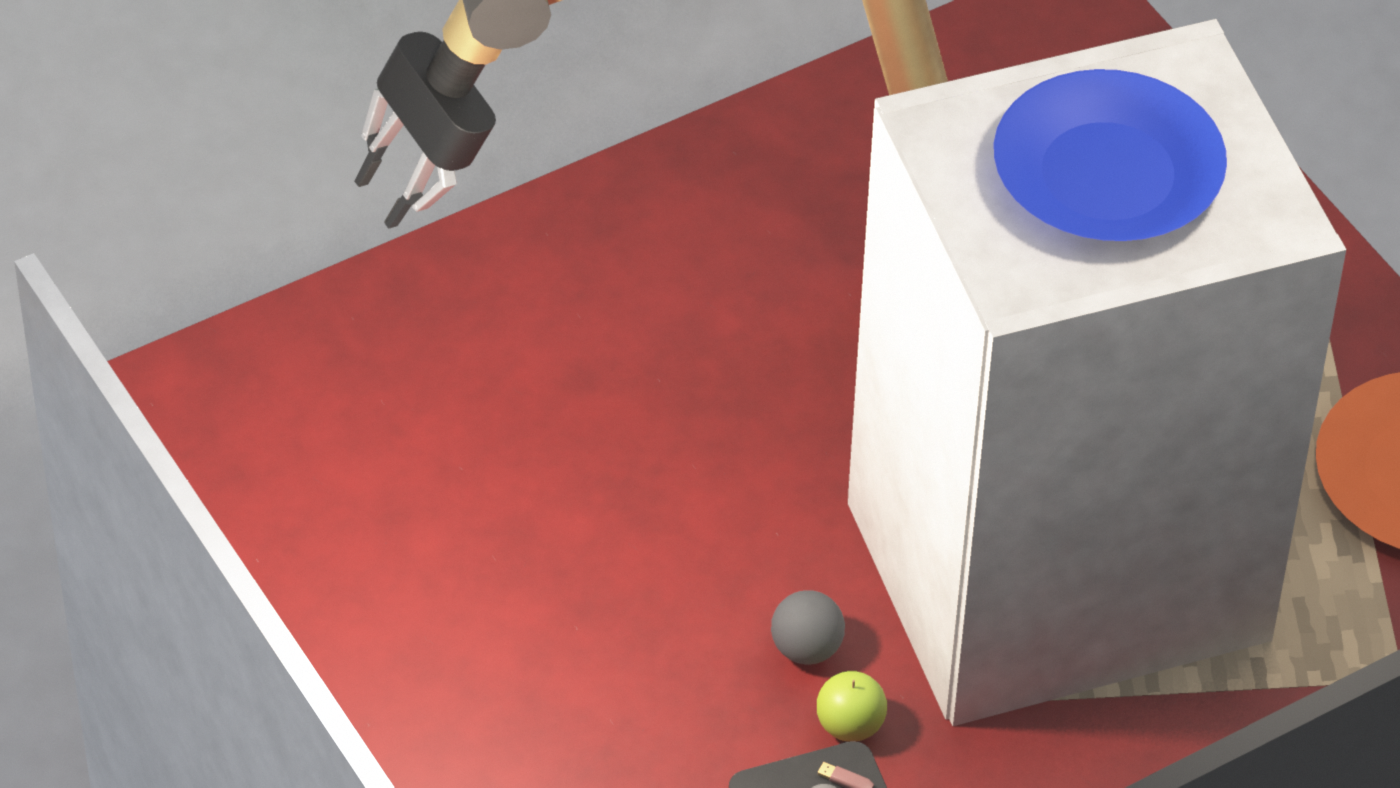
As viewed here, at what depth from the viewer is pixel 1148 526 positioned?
4008mm

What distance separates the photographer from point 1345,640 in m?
4.214

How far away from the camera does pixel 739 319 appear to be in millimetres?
4449

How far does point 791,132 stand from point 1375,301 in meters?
0.602

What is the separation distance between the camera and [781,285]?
447.7cm

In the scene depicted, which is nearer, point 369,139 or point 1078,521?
point 1078,521

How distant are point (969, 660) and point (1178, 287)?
46.8 centimetres

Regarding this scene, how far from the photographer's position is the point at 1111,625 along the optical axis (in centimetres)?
410.6

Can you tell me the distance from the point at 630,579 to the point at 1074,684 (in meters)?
0.419

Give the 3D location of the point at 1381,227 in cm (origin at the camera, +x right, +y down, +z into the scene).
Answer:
(84.1, -20.5, 571.3)

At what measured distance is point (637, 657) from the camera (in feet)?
13.743

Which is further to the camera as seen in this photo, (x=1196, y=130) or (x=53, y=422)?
(x=53, y=422)

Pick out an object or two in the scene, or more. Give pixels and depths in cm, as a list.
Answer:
- USB stick (844, 777): 399.4 cm
- ball (808, 627): 413.9 cm

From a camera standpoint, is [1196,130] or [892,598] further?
[892,598]

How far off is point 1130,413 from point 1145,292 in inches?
5.76

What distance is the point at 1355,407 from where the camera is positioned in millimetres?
4373

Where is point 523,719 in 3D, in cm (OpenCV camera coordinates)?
(-15.8, 29.1, 414.3)

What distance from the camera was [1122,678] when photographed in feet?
13.706
